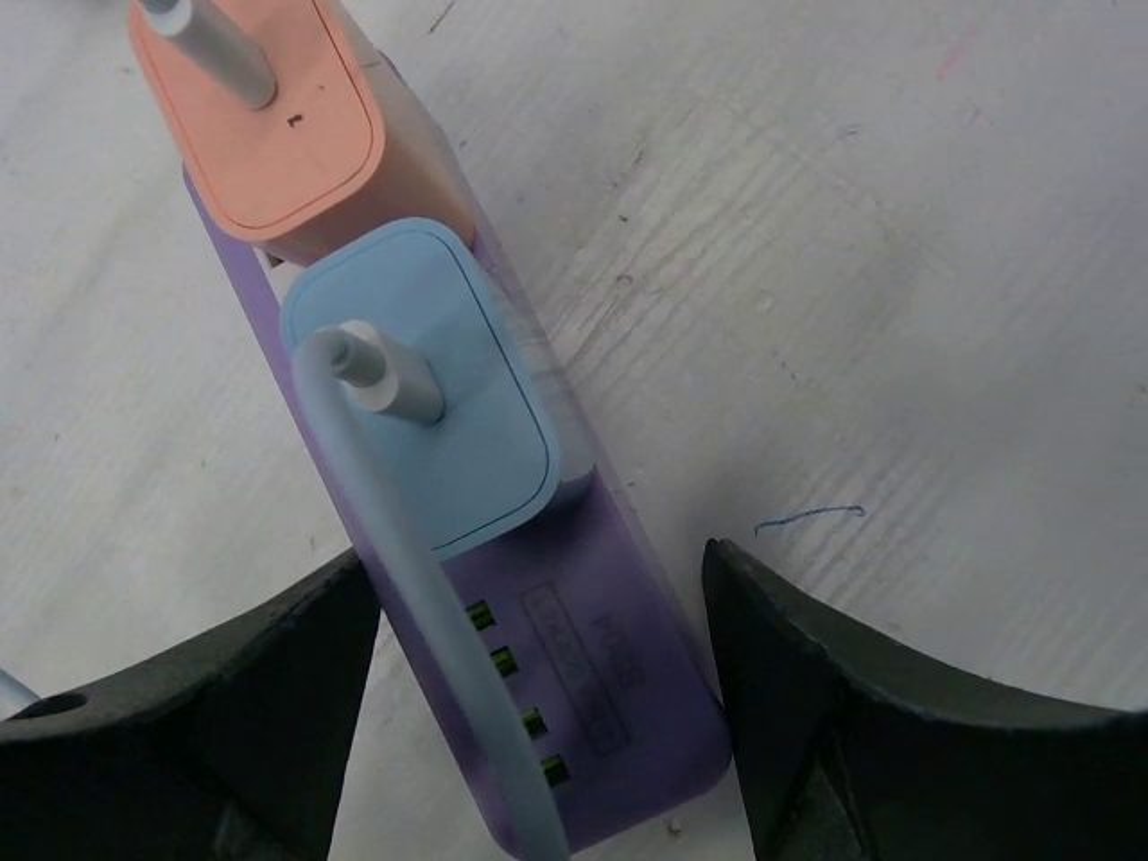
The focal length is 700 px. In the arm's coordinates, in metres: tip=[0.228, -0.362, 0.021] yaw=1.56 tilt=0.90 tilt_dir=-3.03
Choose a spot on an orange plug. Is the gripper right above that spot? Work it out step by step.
Orange plug: pixel (278, 117)
Going straight down, the gripper lands at: (547, 551)
Offset right in the picture ≈ -0.024 m
Offset up in the picture ≈ 0.063 m
Picture right, in the arm's axes = (cos(yaw), sin(yaw)) = (cos(1.56), sin(1.56)) = (0.011, 1.000)
Picture up, in the arm's axes = (-sin(yaw), cos(yaw)) = (-1.000, 0.011)
Move = offset right × picture right + offset up × picture up = -0.024 × (0.011, 1.000) + 0.063 × (-1.000, 0.011) = (-0.063, -0.023) m
New position = tip + move = (0.228, -0.362) + (-0.063, -0.023) = (0.165, -0.385) m
Length of the move = √((-0.063)² + (-0.023)²) = 0.067 m
Lined up (within 0.02 m)? 0.067 ≥ 0.02, so no
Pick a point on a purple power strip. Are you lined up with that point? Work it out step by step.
Purple power strip: pixel (619, 689)
Going straight down, the gripper lands at: (547, 551)
Offset right in the picture ≈ 0.017 m
Offset up in the picture ≈ -0.021 m
Picture right, in the arm's axes = (cos(yaw), sin(yaw)) = (cos(1.56), sin(1.56)) = (0.011, 1.000)
Picture up, in the arm's axes = (-sin(yaw), cos(yaw)) = (-1.000, 0.011)
Move = offset right × picture right + offset up × picture up = 0.017 × (0.011, 1.000) + (-0.021) × (-1.000, 0.011) = (0.021, 0.017) m
New position = tip + move = (0.228, -0.362) + (0.021, 0.017) = (0.249, -0.345) m
Length of the move = √(0.021² + 0.017²) = 0.027 m
Lined up (within 0.02 m)? 0.027 ≥ 0.02, so no
